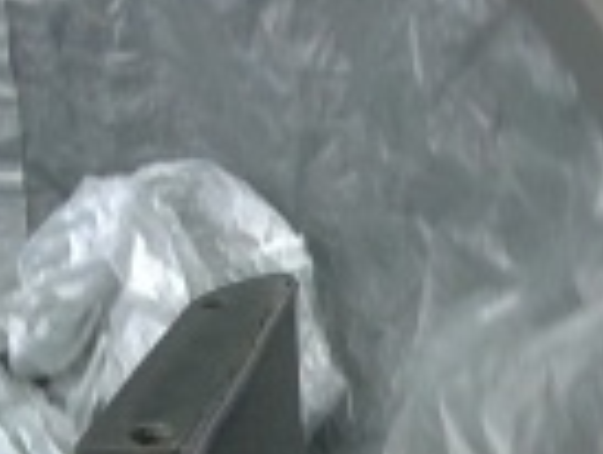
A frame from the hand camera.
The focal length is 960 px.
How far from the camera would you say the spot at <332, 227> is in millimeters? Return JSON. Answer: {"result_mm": 243}
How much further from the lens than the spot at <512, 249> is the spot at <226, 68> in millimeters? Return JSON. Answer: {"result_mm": 57}
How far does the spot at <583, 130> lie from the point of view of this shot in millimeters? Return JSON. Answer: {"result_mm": 154}
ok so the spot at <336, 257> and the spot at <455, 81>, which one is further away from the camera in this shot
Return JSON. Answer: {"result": "spot at <336, 257>"}
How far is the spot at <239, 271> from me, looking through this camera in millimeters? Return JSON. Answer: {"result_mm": 238}
